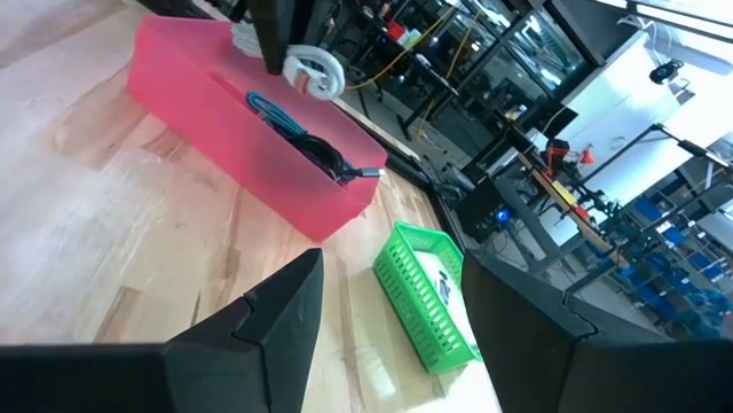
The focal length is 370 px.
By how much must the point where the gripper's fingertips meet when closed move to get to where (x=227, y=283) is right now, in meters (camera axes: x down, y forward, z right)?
(0.039, 0.157, -0.108)

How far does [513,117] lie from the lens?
3771mm

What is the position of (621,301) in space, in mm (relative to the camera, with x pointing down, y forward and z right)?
(998, 3748, 2616)

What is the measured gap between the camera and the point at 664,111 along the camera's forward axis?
410.6cm

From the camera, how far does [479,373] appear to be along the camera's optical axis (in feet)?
1.320

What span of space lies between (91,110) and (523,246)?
11.480 ft

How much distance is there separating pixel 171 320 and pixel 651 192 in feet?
14.693

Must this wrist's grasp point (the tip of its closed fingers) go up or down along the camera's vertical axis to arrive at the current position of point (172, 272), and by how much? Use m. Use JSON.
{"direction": "down", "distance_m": 0.027}

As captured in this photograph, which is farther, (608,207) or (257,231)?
(608,207)

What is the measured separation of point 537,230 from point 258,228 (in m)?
3.280

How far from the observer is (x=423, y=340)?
34.9cm

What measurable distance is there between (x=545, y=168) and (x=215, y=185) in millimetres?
3621

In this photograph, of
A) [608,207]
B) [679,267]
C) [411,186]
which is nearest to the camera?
[411,186]

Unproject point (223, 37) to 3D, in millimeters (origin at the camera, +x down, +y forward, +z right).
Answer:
(-201, 451, -171)

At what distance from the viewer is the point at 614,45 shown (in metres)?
4.294

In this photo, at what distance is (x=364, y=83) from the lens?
3.905 meters

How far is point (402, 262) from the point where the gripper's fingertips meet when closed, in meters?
0.270

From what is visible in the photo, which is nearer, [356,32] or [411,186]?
[411,186]

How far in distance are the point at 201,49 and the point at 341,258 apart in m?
0.286

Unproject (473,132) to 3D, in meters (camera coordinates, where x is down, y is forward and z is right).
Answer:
(-0.811, 4.296, 1.264)

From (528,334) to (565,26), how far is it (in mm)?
5281

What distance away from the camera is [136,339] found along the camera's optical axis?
7.95 inches

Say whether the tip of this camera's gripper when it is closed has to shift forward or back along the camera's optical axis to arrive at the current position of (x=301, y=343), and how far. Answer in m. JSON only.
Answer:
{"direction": "back", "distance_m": 0.029}

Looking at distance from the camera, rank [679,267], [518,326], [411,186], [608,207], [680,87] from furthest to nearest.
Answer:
[680,87], [679,267], [608,207], [411,186], [518,326]

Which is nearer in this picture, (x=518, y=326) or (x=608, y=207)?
(x=518, y=326)

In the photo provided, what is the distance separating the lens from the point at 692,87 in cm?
394.5

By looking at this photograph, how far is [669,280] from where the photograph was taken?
3.632 m
